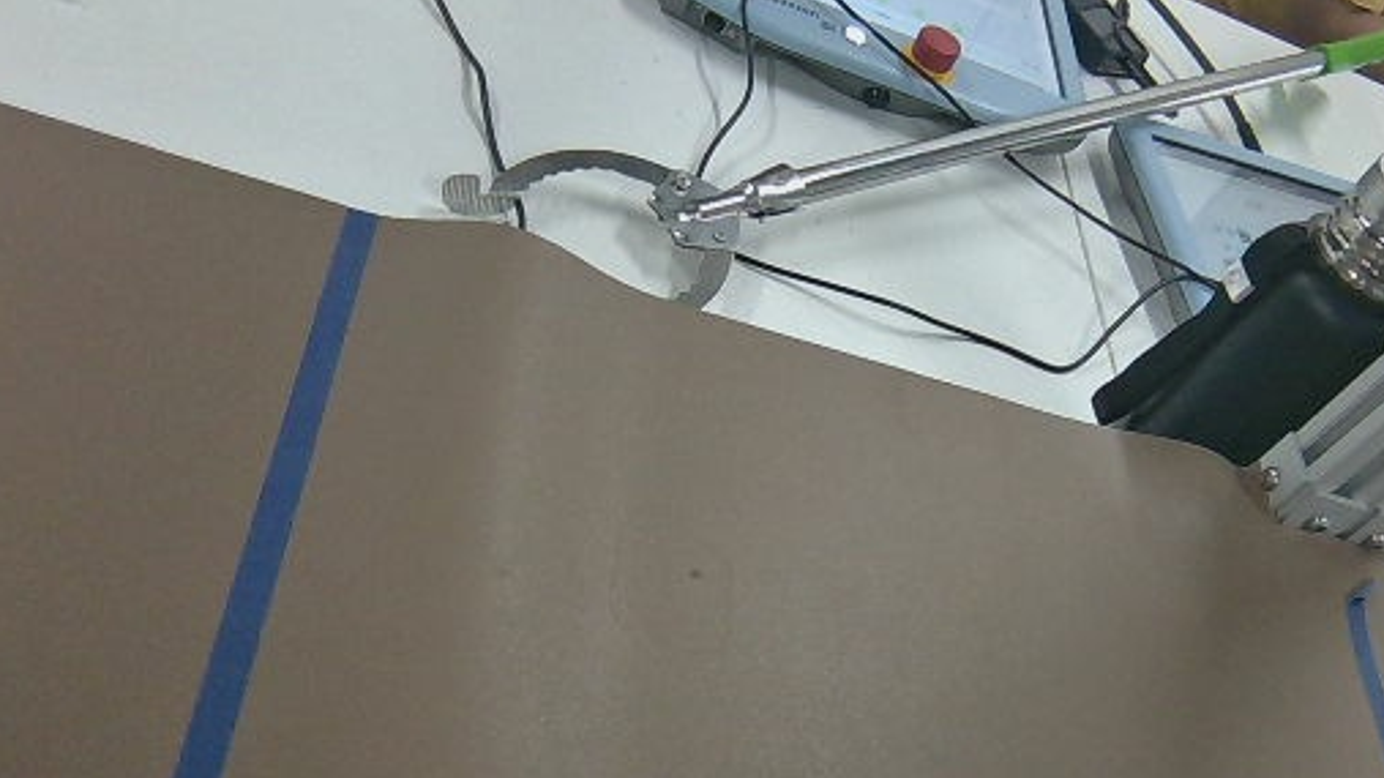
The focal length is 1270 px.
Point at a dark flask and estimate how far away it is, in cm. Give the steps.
Location: (1322, 293)
Edge pixels: (1239, 263), (1351, 379)
Apparent span = sqrt((1351 - 1239)^2 + (379 - 263)^2) = 161 px
Physical span: about 6.5 cm
Depth = focal length * physical span / apparent span = 1270 * 6.5 / 161 = 51.3 cm
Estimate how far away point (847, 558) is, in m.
0.419
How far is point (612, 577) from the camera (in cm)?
37.7
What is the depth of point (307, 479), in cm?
35.4
